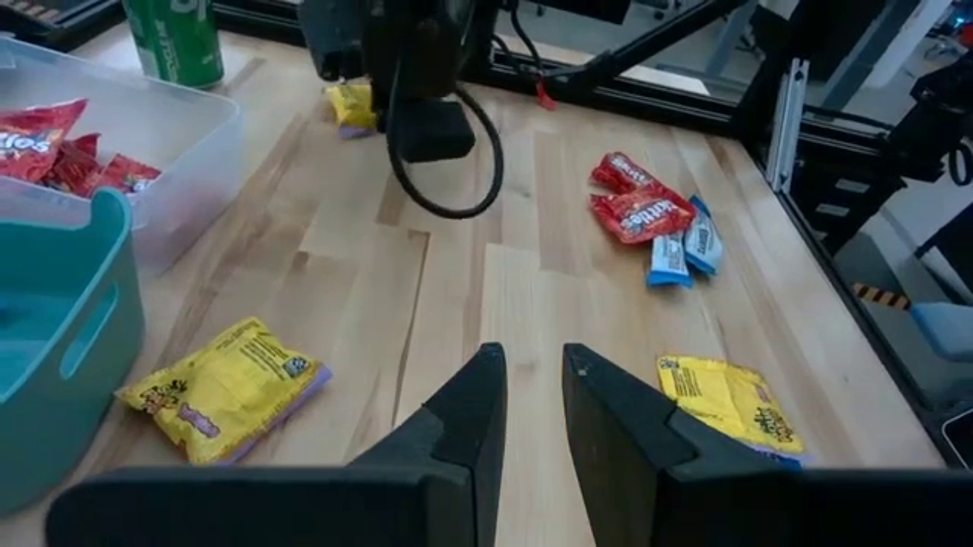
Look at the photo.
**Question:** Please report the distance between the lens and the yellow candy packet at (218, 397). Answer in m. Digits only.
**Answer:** 0.236

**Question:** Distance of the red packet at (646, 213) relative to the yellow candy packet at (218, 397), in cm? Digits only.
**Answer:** 34.6

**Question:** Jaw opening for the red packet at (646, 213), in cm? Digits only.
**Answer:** 8.3

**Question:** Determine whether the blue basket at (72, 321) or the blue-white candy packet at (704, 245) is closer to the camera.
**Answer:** blue basket

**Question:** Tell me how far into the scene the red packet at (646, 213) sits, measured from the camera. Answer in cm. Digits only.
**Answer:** 42.6

